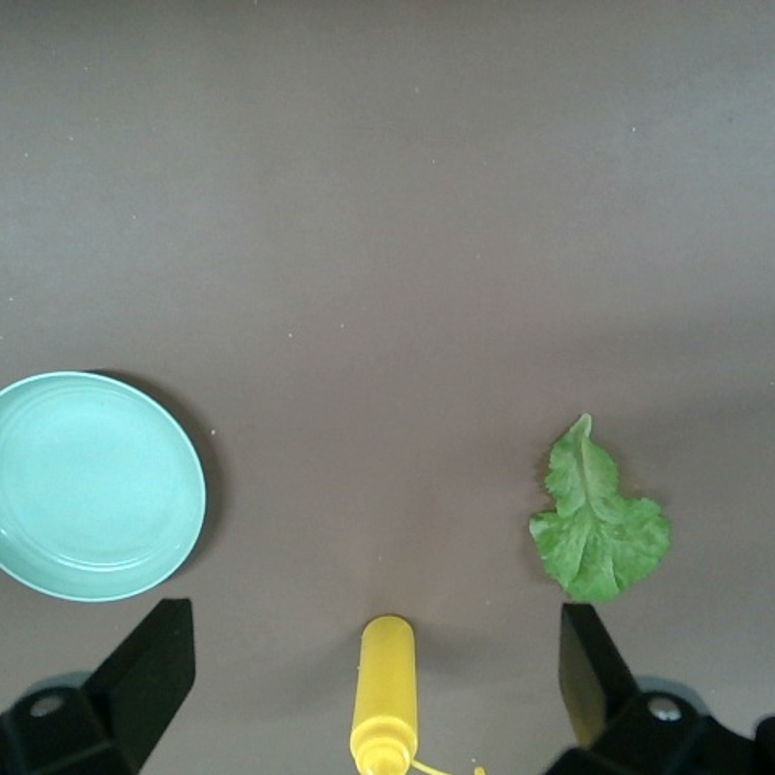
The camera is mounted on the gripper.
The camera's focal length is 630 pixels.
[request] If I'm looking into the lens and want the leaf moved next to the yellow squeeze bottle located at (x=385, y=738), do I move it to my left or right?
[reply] right
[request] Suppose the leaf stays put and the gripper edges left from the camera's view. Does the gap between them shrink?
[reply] no
